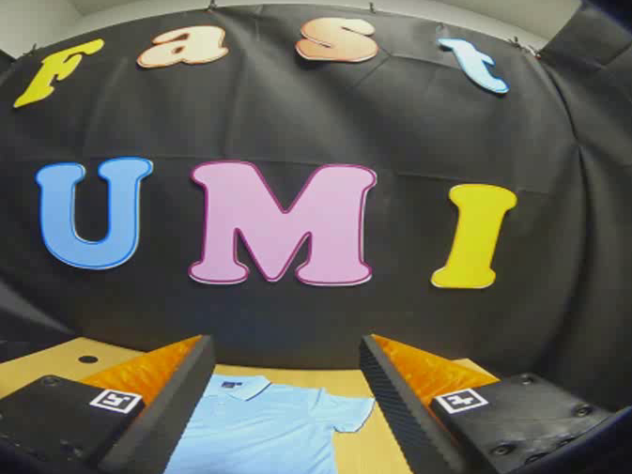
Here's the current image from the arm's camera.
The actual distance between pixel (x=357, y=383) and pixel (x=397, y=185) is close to 54.5 cm.
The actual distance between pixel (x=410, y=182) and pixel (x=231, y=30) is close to 59.0 cm.
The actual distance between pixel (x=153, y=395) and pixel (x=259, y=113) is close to 56.8 cm.
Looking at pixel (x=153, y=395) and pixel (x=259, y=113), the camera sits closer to pixel (x=153, y=395).
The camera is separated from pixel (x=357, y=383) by 62.3 cm.
